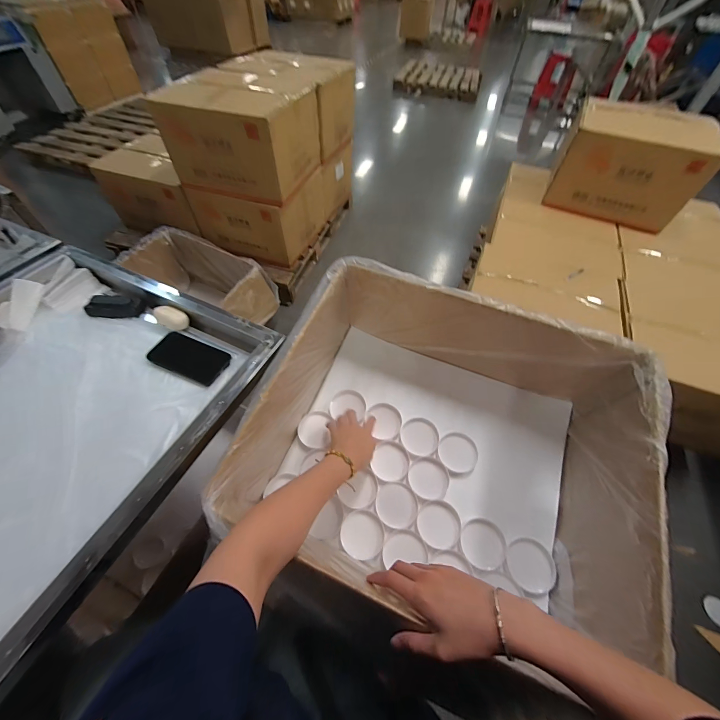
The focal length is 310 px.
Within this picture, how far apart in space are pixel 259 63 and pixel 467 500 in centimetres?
222.0

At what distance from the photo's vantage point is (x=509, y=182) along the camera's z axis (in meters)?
1.725

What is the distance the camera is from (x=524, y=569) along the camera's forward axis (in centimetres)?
51.2

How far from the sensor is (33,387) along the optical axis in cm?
54.3

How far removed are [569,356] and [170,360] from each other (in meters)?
0.732

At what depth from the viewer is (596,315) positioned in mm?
1142

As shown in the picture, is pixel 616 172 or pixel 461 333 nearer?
pixel 461 333

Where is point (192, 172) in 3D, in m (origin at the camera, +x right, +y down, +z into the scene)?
(-0.762, -0.852, 1.398)

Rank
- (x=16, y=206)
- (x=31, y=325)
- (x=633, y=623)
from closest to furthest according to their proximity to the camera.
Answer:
(x=633, y=623)
(x=31, y=325)
(x=16, y=206)

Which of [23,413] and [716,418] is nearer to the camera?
[23,413]

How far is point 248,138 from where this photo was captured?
46.29 inches

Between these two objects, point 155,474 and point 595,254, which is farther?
point 595,254

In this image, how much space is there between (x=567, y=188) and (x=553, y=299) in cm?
68.6

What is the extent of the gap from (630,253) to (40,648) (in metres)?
2.225

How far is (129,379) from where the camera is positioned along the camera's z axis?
0.562 m

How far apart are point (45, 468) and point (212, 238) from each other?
1507 mm

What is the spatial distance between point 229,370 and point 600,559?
0.654 metres

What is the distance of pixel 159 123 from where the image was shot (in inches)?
48.54

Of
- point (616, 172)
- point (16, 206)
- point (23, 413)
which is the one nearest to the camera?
point (23, 413)

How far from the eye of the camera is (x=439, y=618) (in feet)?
1.035

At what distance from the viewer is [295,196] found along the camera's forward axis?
1467 millimetres

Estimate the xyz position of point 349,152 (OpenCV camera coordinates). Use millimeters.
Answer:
(-67, -1305, 1935)

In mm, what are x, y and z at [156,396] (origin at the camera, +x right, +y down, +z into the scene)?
(-358, 64, 541)
